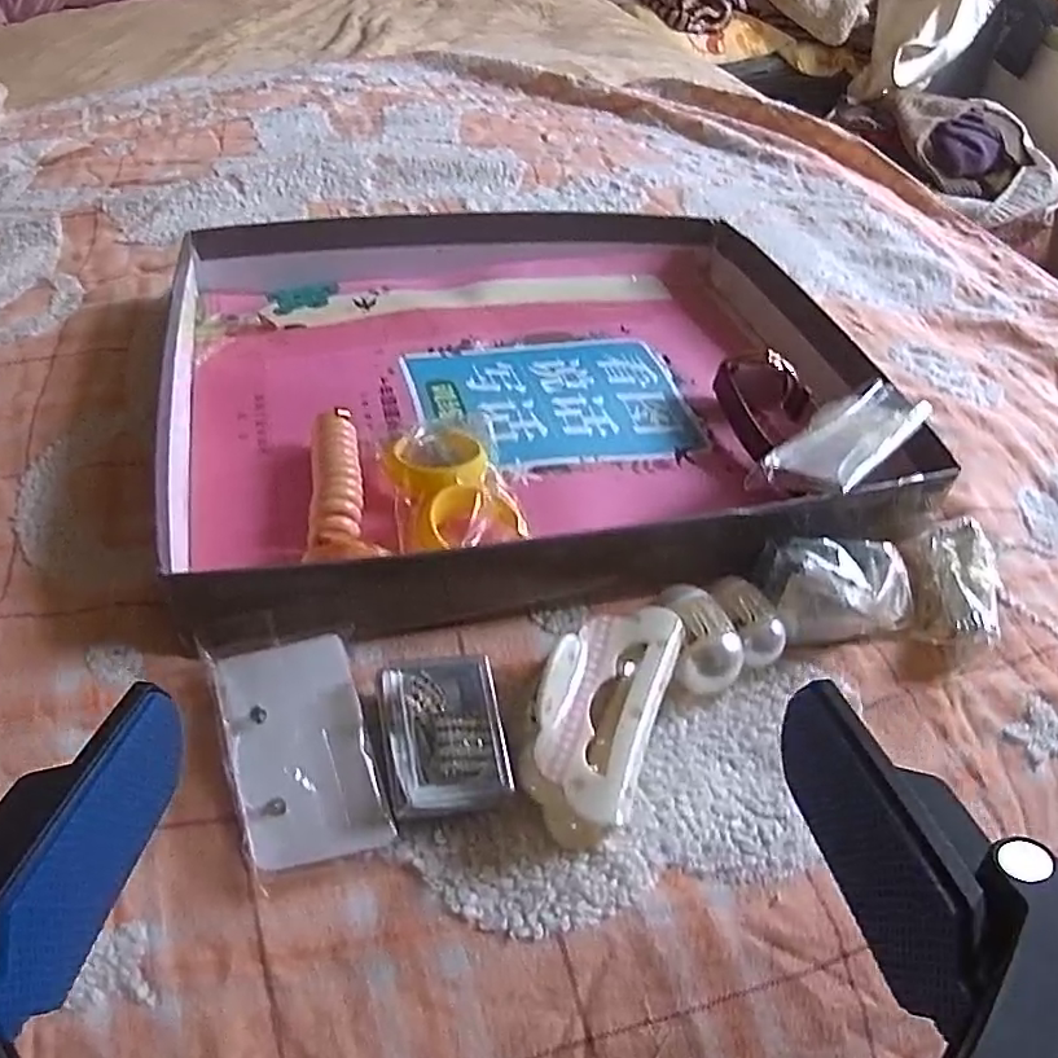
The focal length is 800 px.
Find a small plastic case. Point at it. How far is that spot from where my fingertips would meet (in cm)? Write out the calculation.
Where the fingertips would meet: pixel (474, 690), depth ≈ 13.1 cm
Small plastic case: pixel (447, 737), depth ≈ 21.2 cm
Ahead = object depth − fingertip depth = 21.2 − 13.1 = 8.1 cm
Right of the fingertips ≈ -0.8 cm
Down from the fingertips ≈ 3.5 cm
Straight-line distance = √(ahead² + right² + down²) = √(8.1² + (-0.8)² + 3.5²) = 8.9 cm
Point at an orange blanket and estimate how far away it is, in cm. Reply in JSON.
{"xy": [607, 1018], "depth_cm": 17.2}
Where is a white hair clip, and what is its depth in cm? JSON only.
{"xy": [600, 714], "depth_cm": 22.0}
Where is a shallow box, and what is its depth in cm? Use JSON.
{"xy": [348, 596], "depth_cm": 23.2}
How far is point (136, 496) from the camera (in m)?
0.287
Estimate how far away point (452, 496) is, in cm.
27.8
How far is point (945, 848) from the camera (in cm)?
6.5
